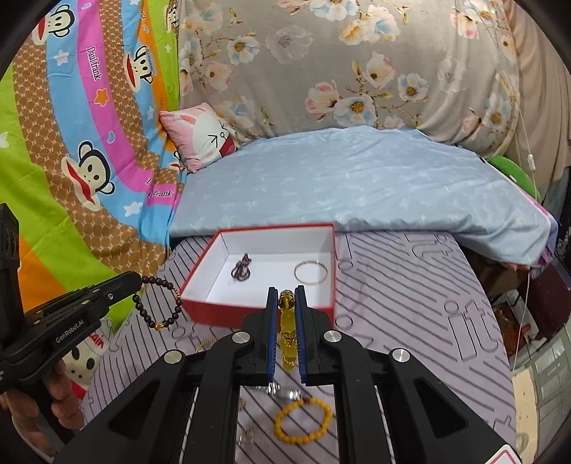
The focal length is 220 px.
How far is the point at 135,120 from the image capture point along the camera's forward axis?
596 mm

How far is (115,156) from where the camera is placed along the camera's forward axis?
0.511 metres

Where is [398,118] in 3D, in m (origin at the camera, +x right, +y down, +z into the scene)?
(0.587, -0.640, 0.926)

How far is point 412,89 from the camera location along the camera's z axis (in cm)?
77.5

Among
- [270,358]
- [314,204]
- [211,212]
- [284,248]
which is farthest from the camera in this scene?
[211,212]

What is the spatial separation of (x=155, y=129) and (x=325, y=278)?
3.047 ft

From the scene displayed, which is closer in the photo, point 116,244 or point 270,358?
point 270,358

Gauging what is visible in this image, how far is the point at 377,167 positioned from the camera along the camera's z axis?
655mm

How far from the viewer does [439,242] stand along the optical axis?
385mm

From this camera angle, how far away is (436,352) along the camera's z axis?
0.711 ft

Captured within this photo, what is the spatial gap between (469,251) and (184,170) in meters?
1.085

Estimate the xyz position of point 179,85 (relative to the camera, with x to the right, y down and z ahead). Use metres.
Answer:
(-0.549, -0.792, 0.827)

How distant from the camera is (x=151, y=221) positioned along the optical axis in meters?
0.549

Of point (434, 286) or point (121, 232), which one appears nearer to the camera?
point (434, 286)

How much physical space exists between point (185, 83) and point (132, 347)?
1.181 m

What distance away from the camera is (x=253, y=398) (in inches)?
8.88

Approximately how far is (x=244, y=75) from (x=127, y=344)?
1.180m

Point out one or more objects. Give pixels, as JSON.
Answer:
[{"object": "opaque yellow bead bracelet", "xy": [303, 421]}, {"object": "dark beaded bracelet", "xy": [159, 303]}]
